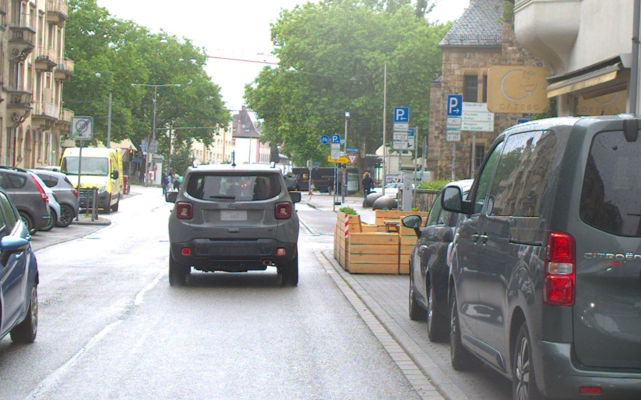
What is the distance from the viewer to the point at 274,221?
21845 mm

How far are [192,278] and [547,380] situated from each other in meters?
12.9

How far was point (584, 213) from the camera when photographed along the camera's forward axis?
9.00 m

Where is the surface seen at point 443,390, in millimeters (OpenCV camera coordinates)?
(889, 1366, 12028)

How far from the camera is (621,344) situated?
29.6 feet

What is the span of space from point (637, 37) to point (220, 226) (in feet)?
25.8

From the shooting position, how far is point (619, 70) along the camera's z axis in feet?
83.8

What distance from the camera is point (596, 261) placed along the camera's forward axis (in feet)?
29.6

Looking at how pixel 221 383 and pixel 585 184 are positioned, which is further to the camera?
pixel 221 383

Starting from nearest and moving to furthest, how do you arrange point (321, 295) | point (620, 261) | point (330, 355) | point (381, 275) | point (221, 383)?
1. point (620, 261)
2. point (221, 383)
3. point (330, 355)
4. point (321, 295)
5. point (381, 275)

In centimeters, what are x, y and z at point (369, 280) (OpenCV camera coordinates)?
(72, 117, 2417)

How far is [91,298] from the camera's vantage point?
2019 cm

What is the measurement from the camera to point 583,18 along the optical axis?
2922 cm

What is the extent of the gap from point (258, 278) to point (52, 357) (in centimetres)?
867

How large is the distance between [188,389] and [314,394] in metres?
0.92

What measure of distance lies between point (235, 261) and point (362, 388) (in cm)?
1010

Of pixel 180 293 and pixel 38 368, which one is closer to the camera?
pixel 38 368

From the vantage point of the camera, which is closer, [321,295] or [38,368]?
[38,368]

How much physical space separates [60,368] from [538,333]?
4.60 metres

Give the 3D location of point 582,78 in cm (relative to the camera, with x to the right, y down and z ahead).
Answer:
(472, -219, 3013)

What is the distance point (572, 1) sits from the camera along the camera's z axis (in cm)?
2937

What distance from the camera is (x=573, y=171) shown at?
29.9ft

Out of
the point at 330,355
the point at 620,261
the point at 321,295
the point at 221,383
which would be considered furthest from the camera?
the point at 321,295
